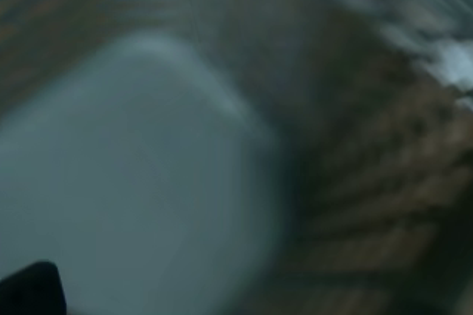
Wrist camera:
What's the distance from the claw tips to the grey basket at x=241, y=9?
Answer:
about 28.1 centimetres
